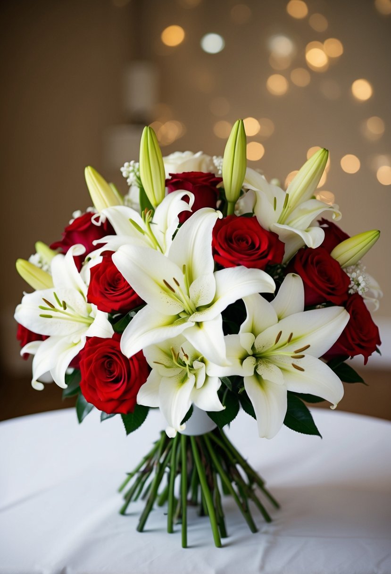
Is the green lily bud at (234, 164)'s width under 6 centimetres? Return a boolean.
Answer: True
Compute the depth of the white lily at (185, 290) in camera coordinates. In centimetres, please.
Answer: 88.1
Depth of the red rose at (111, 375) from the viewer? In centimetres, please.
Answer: 89.2
